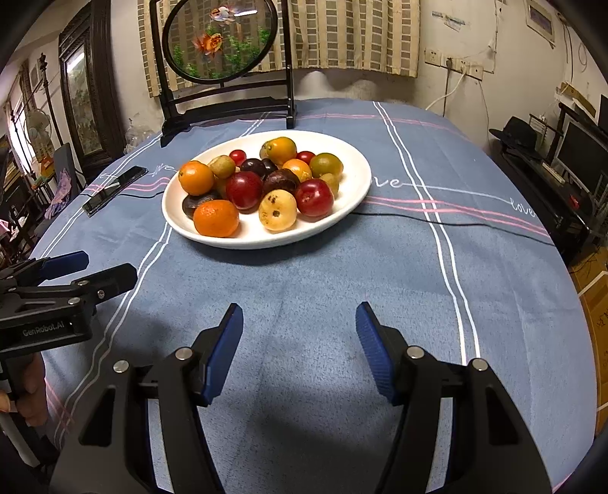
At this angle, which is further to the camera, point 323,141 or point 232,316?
point 323,141

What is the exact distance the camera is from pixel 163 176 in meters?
0.333

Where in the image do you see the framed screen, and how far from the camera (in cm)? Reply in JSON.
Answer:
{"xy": [224, 57], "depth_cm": 40.1}

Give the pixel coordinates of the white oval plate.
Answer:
[357, 179]

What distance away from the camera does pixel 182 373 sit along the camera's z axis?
0.204ft

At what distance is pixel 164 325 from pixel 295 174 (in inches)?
7.58

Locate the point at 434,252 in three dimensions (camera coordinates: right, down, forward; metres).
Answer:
(0.129, 0.004, 0.200)

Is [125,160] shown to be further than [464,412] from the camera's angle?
Yes

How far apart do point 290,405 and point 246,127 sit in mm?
545

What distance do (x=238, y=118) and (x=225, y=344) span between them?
61.7 centimetres

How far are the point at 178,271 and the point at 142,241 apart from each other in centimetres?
8.7

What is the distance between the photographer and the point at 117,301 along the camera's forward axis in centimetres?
18.3

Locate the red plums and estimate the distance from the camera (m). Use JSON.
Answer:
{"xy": [314, 198], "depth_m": 0.214}

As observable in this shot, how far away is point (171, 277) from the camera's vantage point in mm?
203

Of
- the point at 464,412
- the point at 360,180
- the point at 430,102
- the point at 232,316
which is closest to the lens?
the point at 464,412

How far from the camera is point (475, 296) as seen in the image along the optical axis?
0.163 m

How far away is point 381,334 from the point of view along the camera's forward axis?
0.087 meters

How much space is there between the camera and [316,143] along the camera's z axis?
0.331 meters

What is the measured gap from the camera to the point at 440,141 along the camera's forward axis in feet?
1.226

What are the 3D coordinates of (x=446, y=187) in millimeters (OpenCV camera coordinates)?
(197, -82, 266)

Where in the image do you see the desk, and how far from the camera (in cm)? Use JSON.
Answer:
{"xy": [304, 289], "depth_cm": 18.7}
